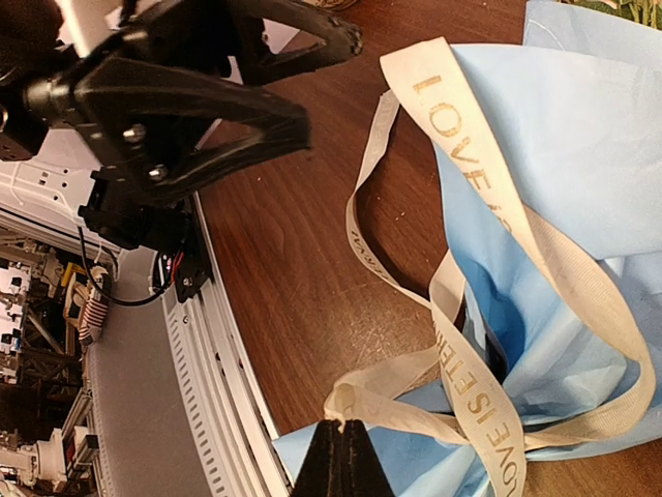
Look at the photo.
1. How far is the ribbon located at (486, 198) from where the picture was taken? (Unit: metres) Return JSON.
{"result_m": 0.105}
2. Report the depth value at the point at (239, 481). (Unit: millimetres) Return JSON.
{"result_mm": 273}
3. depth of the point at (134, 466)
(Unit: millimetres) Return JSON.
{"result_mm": 399}
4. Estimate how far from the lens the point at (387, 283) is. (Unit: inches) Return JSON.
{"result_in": 10.0}
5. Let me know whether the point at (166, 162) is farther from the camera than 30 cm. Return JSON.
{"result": false}
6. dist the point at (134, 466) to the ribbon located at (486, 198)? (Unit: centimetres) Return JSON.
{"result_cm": 57.8}
